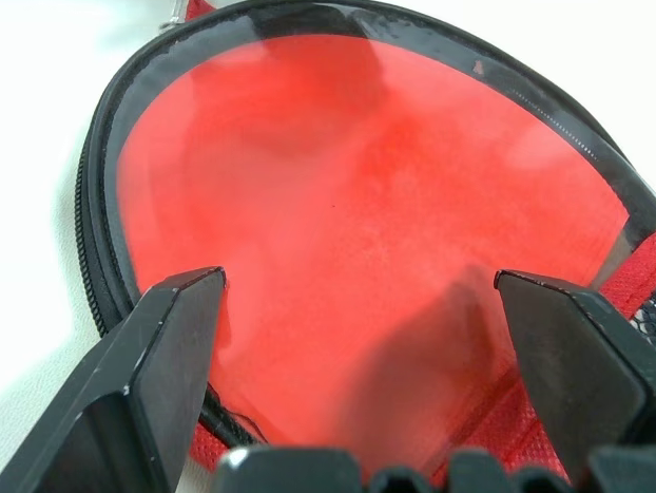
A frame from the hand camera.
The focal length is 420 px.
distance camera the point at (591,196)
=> 14.5 centimetres
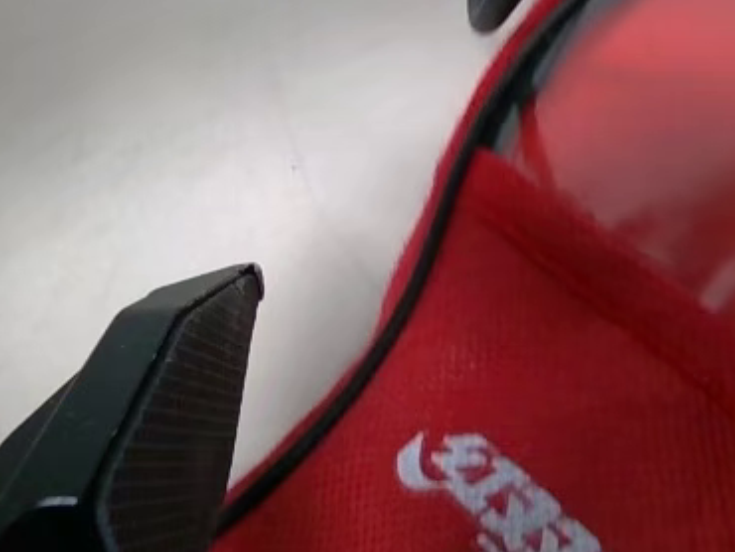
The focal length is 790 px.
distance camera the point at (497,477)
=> 10.2 centimetres
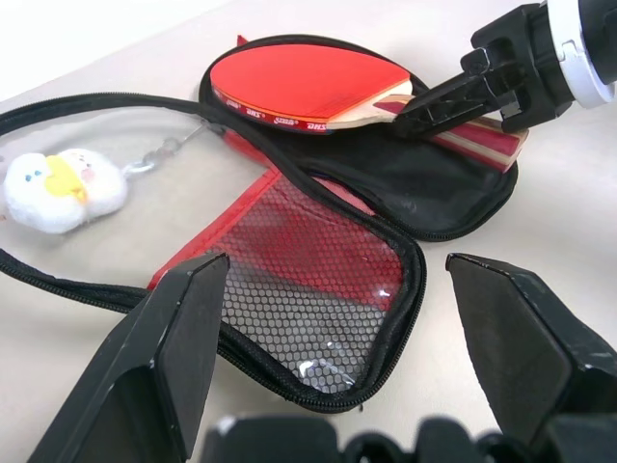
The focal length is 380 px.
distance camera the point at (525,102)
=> 20.9 centimetres
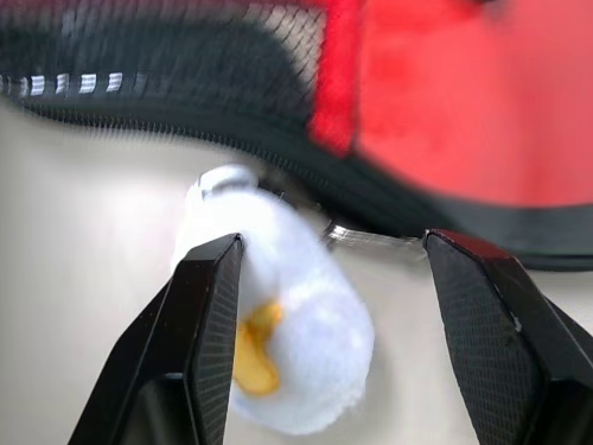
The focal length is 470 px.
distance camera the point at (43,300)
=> 13.7 centimetres
